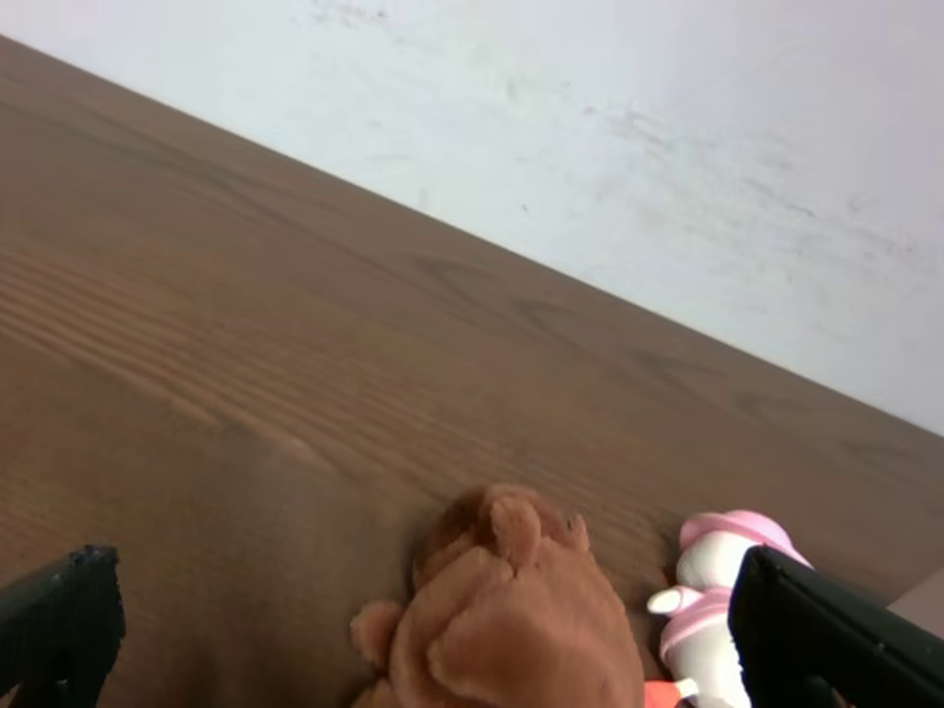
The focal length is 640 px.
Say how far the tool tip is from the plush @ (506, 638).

4.0 in.

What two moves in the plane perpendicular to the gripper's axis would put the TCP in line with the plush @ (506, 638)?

Right by 1.0 in, then down by 3.1 in.

